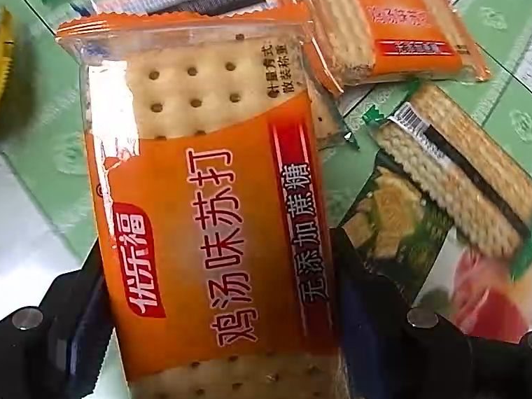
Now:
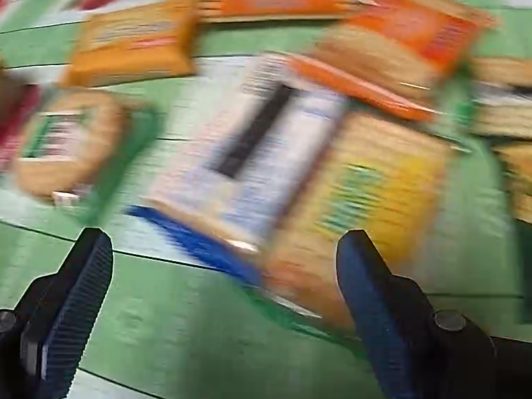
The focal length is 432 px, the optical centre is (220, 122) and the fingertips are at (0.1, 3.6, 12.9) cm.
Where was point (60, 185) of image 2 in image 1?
out of view
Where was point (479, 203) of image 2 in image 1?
[330, 193]
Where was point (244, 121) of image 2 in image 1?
out of view
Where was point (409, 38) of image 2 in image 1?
[379, 22]
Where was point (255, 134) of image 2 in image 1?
[200, 8]
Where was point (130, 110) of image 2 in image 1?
out of view
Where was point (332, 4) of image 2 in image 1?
out of view
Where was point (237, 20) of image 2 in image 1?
out of view
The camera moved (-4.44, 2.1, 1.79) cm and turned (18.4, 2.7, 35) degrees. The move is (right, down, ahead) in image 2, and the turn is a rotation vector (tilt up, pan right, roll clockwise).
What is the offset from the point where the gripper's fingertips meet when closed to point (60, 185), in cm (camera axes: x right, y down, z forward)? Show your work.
In image 1: out of view, so can't triangulate
Estimated depth ~ 20.9 cm
Right of the camera ~ -8.2 cm
Down from the camera ~ 3.2 cm
From the fingertips = (right, down, depth) - fingertips = (-8.2, 3.2, 20.9) - (0.1, 3.6, 12.9) = (-8.3, -0.4, 8.0) cm
Between the fingers? no
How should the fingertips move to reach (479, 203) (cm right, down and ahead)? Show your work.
In image 1: (330, 193)
Lens distortion: too large to triangulate
Estimated depth ~ 15.8 cm
Right of the camera ~ 11.0 cm
Down from the camera ~ 3.4 cm
From the fingertips = (right, down, depth) - fingertips = (11.0, 3.4, 15.8) - (0.1, 3.6, 12.9) = (10.9, -0.2, 2.9) cm
Between the fingers? no
